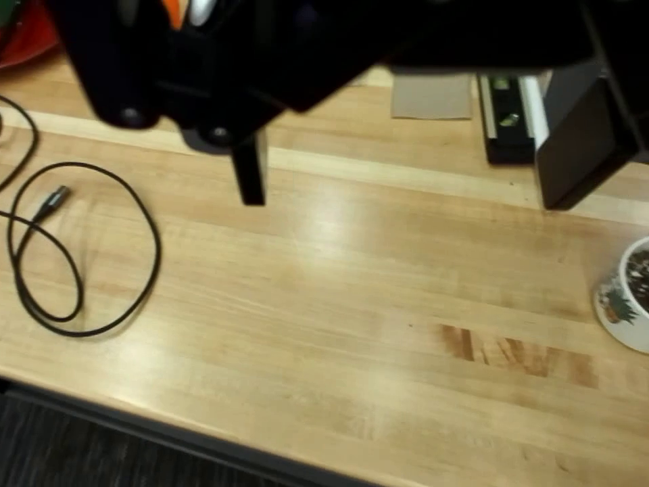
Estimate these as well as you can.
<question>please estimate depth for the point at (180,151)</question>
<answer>0.456 m.</answer>
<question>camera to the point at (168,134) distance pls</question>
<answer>0.463 m.</answer>
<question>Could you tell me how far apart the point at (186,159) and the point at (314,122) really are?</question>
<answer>0.124 m.</answer>
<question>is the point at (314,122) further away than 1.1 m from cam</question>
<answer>Nope.</answer>
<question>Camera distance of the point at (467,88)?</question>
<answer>0.479 m.</answer>
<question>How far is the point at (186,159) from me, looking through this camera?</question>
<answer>0.452 m.</answer>
